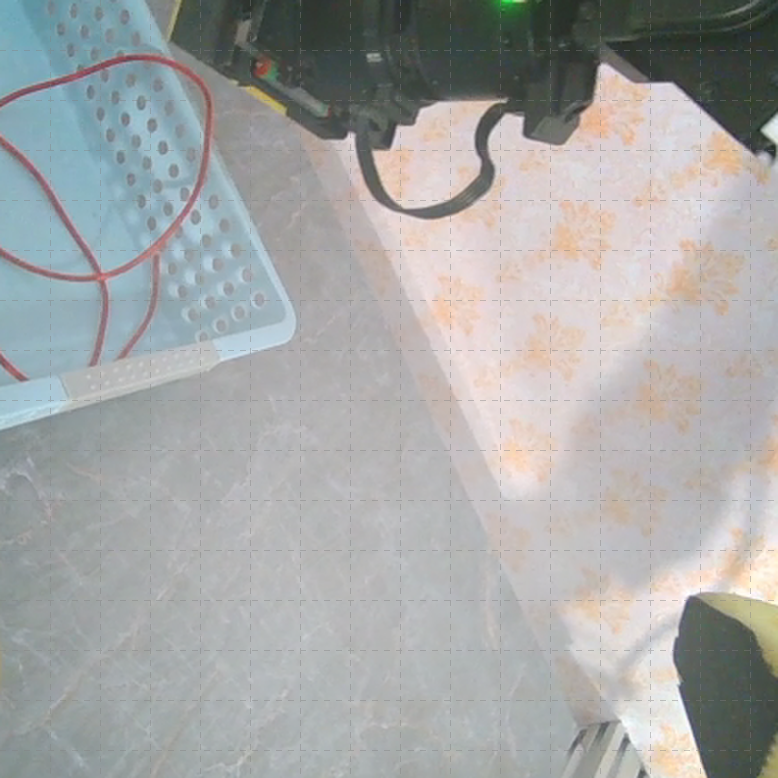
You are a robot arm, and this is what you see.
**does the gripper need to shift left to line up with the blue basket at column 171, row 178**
yep

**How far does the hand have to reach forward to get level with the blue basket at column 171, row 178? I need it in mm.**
around 329 millimeters

